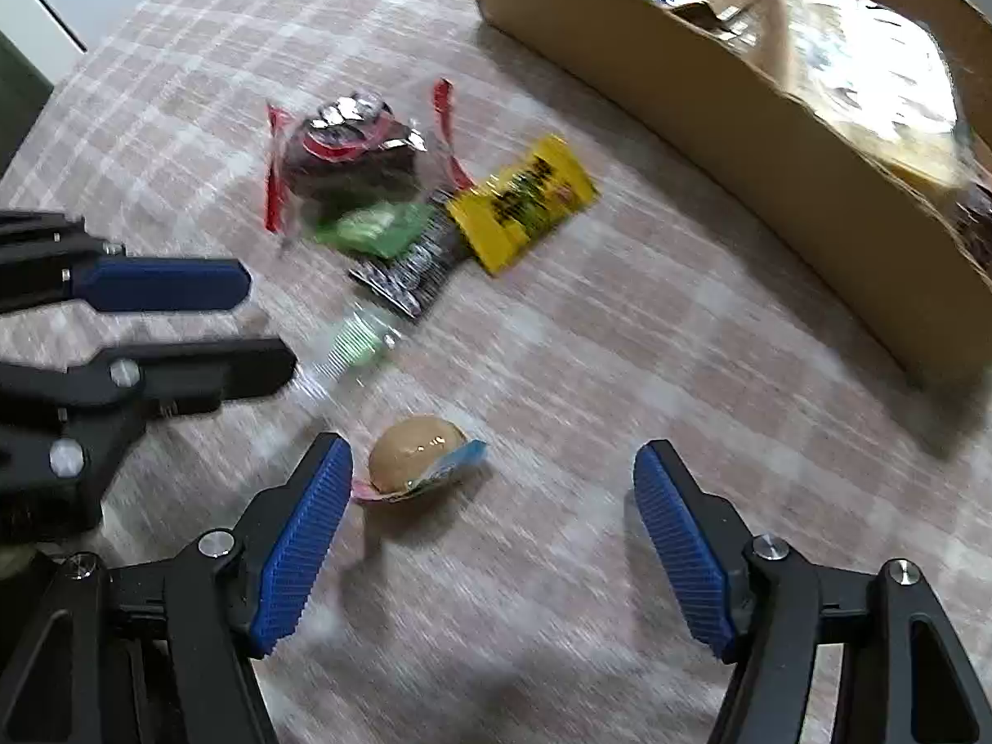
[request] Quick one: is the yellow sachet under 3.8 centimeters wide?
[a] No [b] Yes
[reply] b
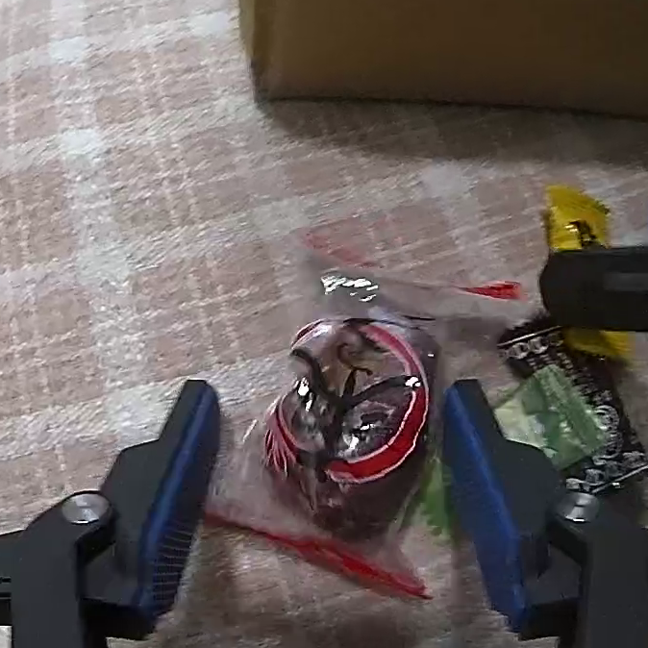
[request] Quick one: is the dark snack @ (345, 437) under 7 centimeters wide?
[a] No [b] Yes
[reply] b
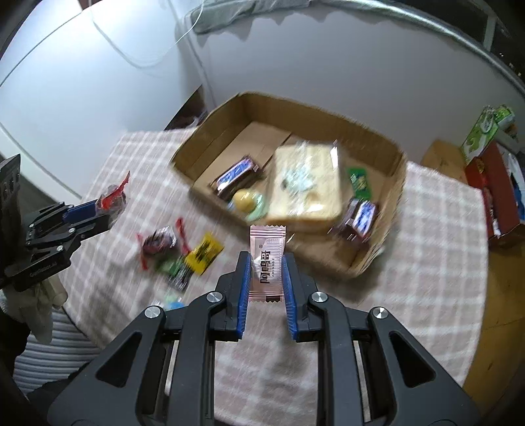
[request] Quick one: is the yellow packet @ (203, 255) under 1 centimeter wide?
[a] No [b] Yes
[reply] a
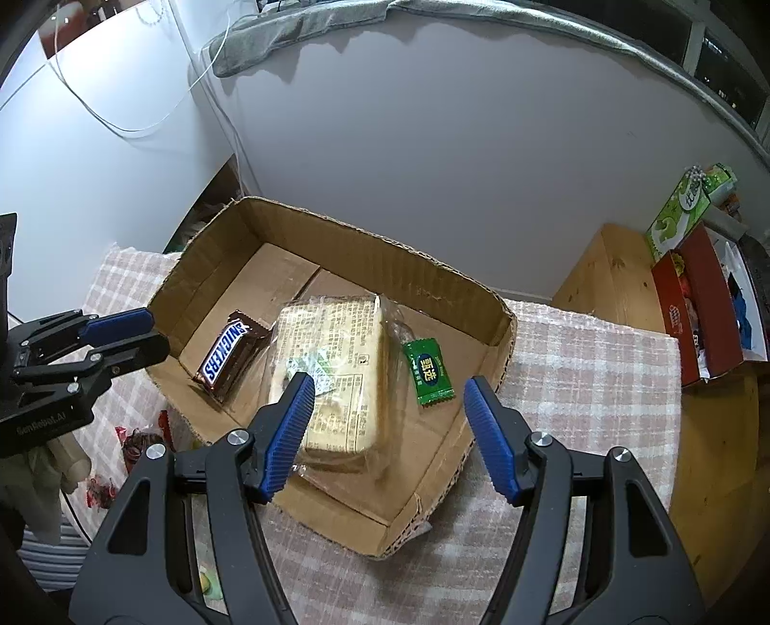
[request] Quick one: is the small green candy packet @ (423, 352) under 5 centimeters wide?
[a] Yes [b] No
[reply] a
